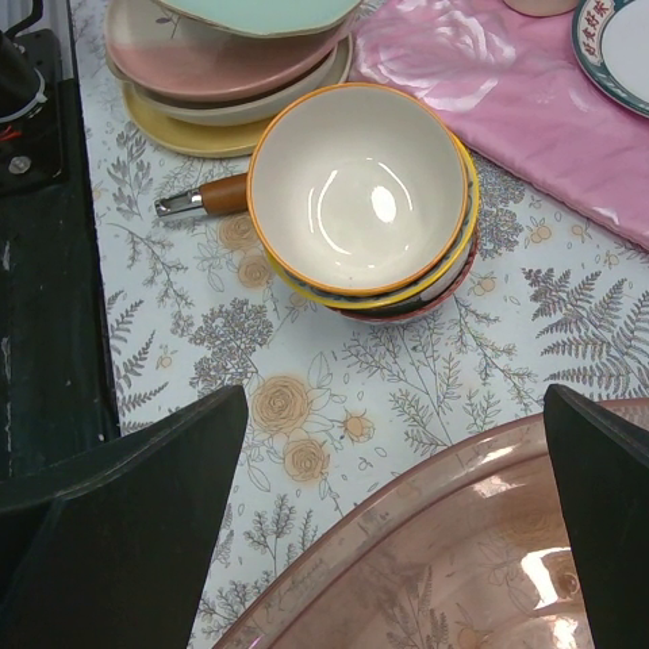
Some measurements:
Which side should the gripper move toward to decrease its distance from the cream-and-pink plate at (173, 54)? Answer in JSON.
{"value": "left"}

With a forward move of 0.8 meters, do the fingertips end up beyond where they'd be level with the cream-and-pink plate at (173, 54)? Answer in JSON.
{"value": true}

